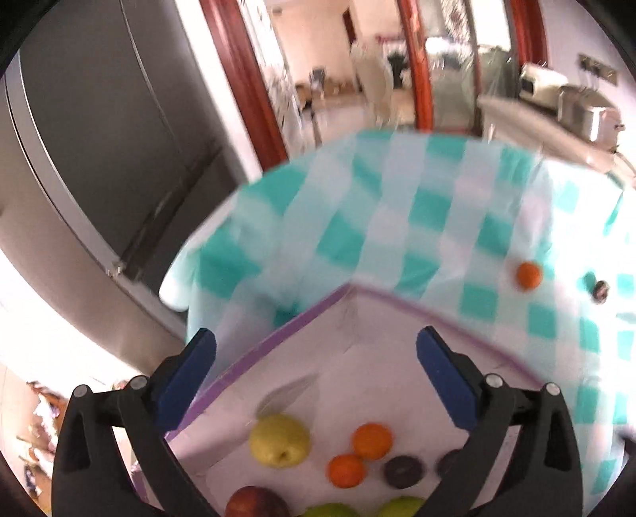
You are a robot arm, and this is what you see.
* **farther one between the white box seen at x=369, y=381 and the teal-and-white checked tablecloth seen at x=397, y=222:** The teal-and-white checked tablecloth.
* **distance from camera to the yellow-green apple seen at x=279, y=440:** 191 mm.
* **3D dist point x=243, y=308 to the teal-and-white checked tablecloth seen at x=397, y=222:** 231 mm.
* **estimated depth of point x=335, y=57:** 3837 mm.
